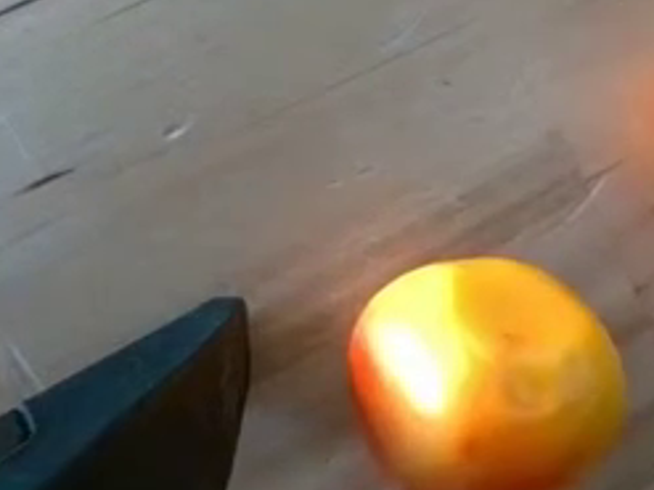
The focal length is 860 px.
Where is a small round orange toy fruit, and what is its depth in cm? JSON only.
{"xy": [491, 388], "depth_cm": 8.3}
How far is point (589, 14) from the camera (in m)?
0.10
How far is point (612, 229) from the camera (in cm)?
10.6
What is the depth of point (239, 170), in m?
0.10
